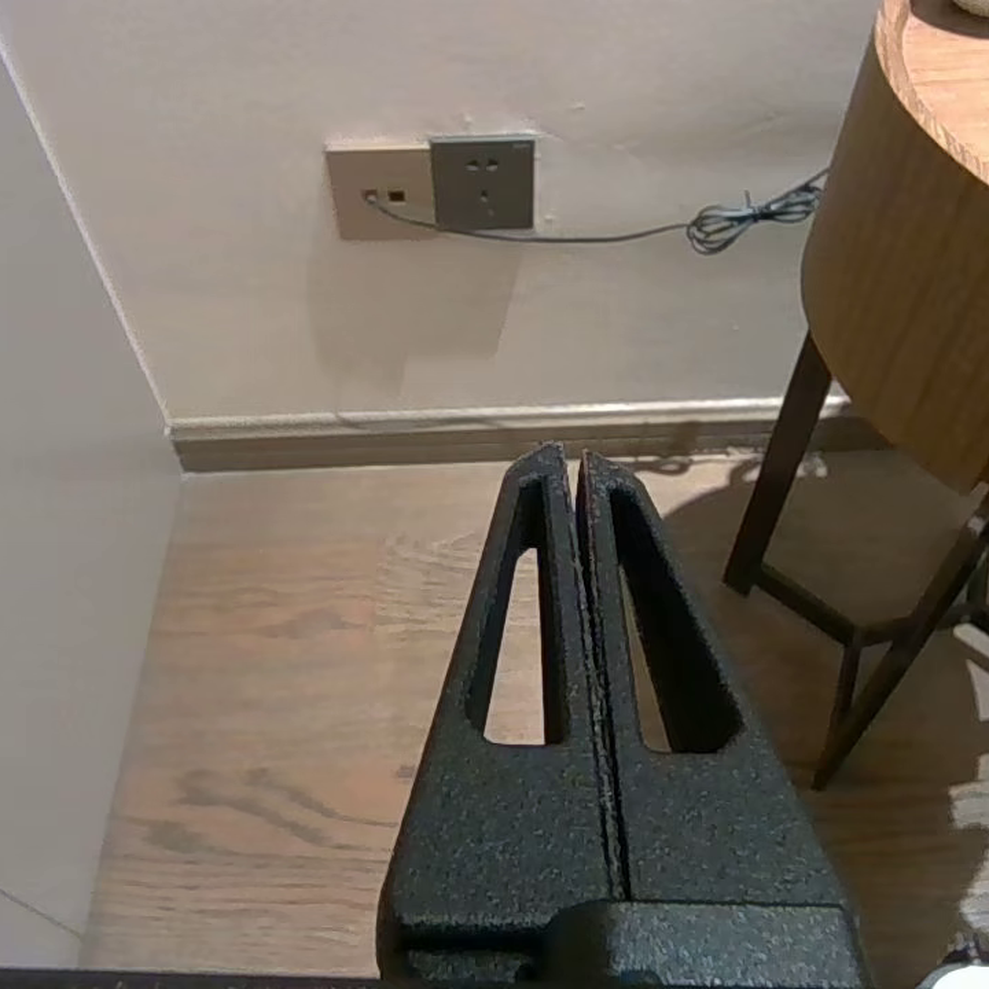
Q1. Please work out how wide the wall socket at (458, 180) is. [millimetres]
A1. It's about 71 mm across.

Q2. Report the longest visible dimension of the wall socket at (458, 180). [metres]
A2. 0.174 m, roughly.

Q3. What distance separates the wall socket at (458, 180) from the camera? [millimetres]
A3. The depth is 757 mm.

